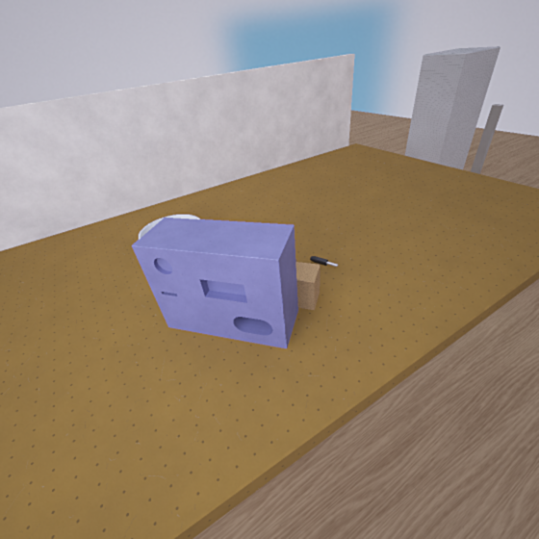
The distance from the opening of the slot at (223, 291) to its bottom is 1 centimeter.
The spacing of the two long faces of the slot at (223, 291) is 3 centimeters.
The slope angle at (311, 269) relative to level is 1°.
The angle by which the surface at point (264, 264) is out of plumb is 1°.
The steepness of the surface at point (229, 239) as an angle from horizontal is 0°.
